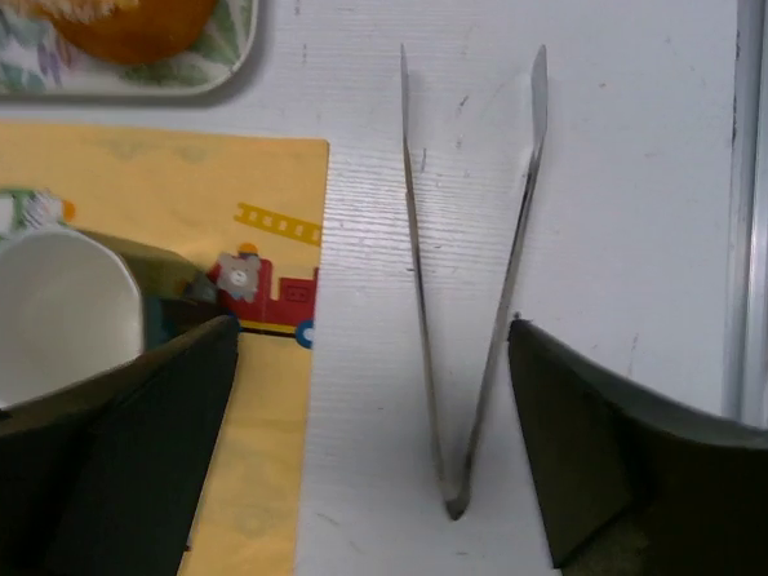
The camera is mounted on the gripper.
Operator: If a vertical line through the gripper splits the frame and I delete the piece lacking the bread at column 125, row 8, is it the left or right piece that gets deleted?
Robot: right
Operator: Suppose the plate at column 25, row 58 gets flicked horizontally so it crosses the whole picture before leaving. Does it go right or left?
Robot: right
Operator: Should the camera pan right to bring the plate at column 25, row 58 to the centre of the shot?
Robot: no
